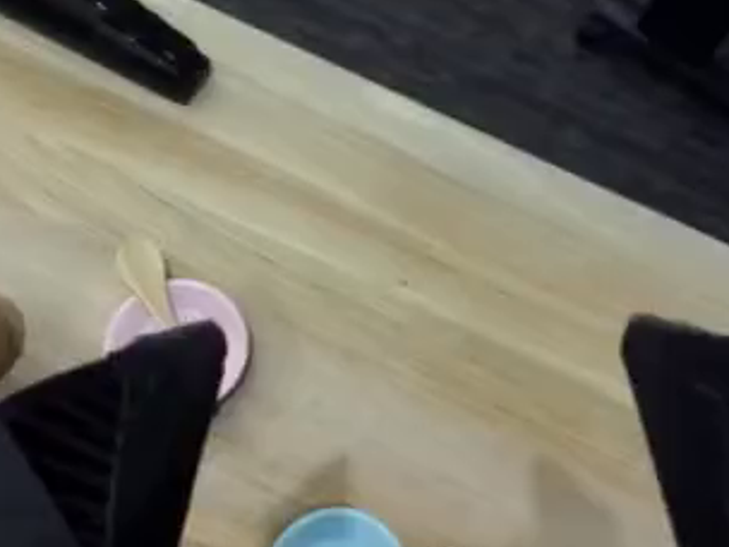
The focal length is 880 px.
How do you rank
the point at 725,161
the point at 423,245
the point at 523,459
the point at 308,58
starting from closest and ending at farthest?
the point at 523,459, the point at 423,245, the point at 308,58, the point at 725,161

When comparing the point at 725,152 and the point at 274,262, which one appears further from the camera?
the point at 725,152

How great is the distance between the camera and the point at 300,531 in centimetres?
47.9

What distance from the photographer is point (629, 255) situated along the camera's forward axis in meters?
0.568

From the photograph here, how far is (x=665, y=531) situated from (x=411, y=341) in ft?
0.614

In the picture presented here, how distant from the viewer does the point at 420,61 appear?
5.336ft

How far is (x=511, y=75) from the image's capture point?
1635mm

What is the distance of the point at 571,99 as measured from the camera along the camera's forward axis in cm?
163.0

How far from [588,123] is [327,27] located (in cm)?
51.7

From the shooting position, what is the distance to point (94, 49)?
1.846 feet

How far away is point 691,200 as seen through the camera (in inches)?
62.17

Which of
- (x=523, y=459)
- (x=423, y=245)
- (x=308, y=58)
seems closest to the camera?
(x=523, y=459)

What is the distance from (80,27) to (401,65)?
1.112 m

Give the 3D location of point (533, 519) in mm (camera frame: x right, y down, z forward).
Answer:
(98, 143, 503)

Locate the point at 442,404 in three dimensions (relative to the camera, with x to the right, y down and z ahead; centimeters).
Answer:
(4.7, 7.8, 52.1)

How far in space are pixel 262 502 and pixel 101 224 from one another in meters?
0.193

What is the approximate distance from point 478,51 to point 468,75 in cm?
5.8

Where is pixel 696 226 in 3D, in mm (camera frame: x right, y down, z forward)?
(603, -85, 1559)

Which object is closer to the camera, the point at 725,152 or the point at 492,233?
the point at 492,233

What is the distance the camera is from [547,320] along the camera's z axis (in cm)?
54.6

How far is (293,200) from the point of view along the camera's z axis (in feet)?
1.828

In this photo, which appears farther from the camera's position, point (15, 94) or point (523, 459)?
point (15, 94)

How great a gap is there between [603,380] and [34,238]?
1.160 ft
